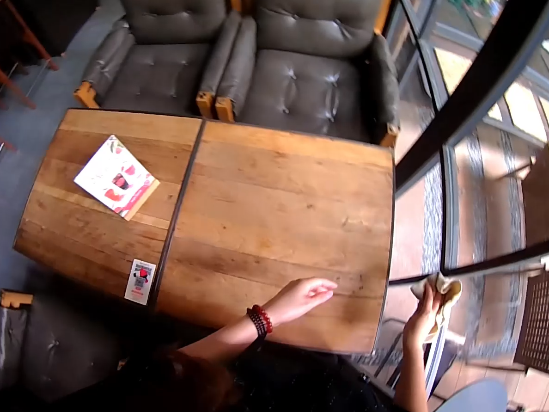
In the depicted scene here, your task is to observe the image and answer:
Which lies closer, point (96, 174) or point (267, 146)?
point (96, 174)

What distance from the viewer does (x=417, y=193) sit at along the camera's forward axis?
1.692 meters

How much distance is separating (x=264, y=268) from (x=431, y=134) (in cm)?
63.1

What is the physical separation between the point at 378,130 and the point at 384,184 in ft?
0.991

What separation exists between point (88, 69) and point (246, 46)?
767 mm

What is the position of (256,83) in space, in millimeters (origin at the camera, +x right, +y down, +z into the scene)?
(-68, -558, 1217)

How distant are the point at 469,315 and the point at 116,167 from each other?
7.202 ft

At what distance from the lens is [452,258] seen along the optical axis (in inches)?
23.76

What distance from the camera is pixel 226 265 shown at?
2.383 ft

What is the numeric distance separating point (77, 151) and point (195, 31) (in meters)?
0.784

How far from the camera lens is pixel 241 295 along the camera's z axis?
2.307ft

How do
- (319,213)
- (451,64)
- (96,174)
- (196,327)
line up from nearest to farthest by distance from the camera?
(96,174), (196,327), (319,213), (451,64)

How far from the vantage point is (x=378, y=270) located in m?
0.748

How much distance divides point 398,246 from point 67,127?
1.793 m

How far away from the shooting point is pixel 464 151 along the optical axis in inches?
74.11

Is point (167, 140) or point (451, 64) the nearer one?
point (167, 140)

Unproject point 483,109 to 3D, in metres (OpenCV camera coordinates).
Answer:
(0.522, -0.211, 0.525)

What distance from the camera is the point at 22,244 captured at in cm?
70.9

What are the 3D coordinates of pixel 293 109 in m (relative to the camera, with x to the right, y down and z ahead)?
(0.089, -0.410, 1.175)

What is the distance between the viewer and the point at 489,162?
1.829 metres

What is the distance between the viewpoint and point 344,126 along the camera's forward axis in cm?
115.6

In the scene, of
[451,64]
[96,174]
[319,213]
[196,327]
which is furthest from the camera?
[451,64]
